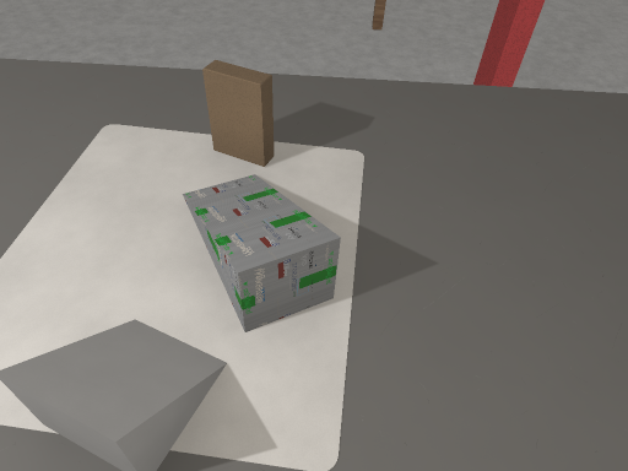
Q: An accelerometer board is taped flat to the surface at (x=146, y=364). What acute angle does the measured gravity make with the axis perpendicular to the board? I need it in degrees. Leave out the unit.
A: 38
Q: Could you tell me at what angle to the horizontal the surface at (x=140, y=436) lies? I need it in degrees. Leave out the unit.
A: 90
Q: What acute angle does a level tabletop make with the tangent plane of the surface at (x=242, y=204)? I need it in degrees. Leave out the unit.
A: 23
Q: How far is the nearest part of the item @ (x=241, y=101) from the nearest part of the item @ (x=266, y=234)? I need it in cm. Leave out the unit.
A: 1.2
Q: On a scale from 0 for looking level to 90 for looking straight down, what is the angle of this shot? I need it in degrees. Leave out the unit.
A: 47
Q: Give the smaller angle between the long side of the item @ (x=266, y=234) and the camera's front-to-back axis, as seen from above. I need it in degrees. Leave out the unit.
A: 29
